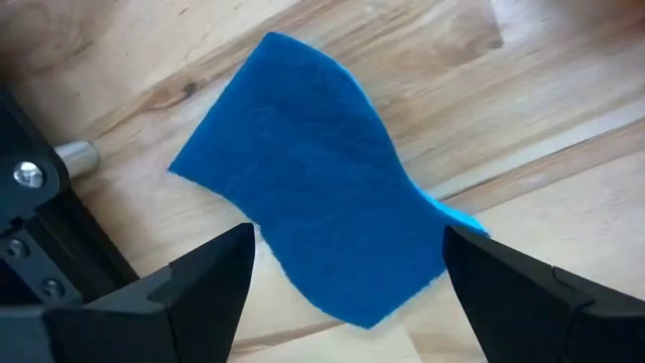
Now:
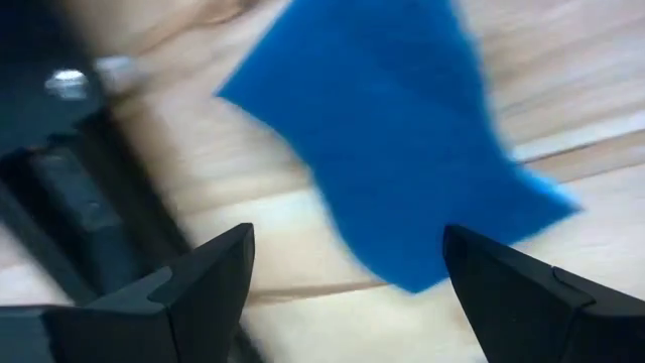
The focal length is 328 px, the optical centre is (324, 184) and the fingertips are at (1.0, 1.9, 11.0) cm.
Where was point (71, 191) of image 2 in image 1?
[29, 271]
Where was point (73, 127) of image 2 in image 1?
[33, 211]
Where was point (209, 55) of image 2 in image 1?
[159, 134]
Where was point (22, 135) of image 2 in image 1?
out of view
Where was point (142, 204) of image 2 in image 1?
[104, 274]
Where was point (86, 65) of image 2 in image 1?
[45, 154]
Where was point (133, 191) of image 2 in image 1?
[94, 263]
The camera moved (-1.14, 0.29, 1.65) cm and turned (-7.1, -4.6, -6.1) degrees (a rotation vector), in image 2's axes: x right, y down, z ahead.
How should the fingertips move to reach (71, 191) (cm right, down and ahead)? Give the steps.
In image 1: (29, 271)
Lens distortion: small
With the camera's turn undone = (29, 271) rotated by (7.1, 4.6, 6.1) degrees = (73, 197)
Parallax in y = 197 - 191 = 6 px, too small to triangulate
Depth ≈ 13.3 cm
Right of the camera ≈ -10.5 cm
Down from the camera ≈ 0.3 cm
Offset = (right, down, depth) - fingertips = (-10.5, 0.3, 13.3) - (1.0, 1.9, 11.0) = (-11.5, -1.6, 2.3) cm
Between the fingers? no
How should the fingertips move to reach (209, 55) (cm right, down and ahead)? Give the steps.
In image 1: (159, 134)
Lens distortion: small
With the camera's turn undone = (159, 134) rotated by (7.1, 4.6, 6.1) degrees = (195, 78)
Parallax in y = 78 - 55 = 23 px
Pixels from centre = 78 - 184 = -106 px
Depth = (focal length * move down - pixels from centre * move ahead) / parallax = (328 * 0.29 - (-106) * 1.65) / 23 = (95.12 - (-174.9)) / 23 = 270.02 / 23 = 11.7 cm
Right of the camera = (x - centre x) * depth / focal length = (209 - 324) * 11.7 / 328 = -4.1 cm
Down from the camera = (y - centre y) * depth / focal length = (55 - 184) * 11.7 / 328 = -4.6 cm
Offset = (right, down, depth) - fingertips = (-4.1, -4.6, 11.7) - (1.0, 1.9, 11.0) = (-5.1, -6.5, 0.7) cm
Between the fingers? no
